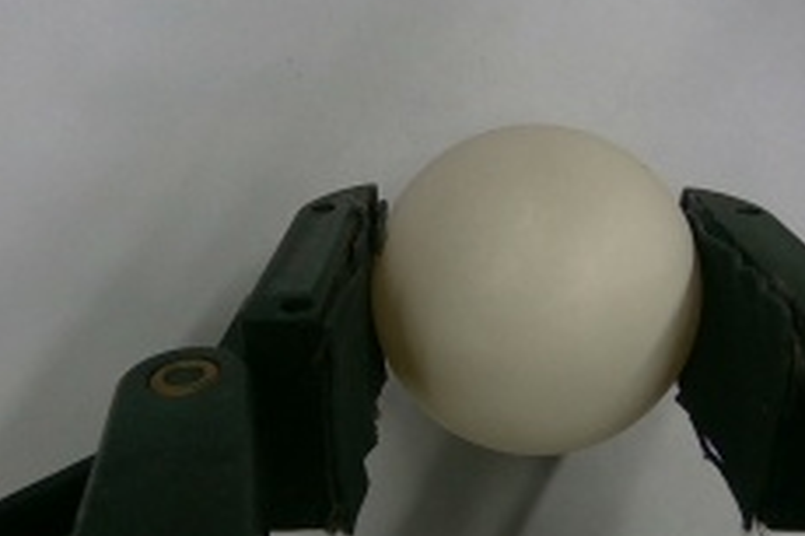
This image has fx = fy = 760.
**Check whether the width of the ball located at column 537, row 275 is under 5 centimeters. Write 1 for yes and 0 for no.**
1

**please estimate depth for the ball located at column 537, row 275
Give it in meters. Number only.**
0.070

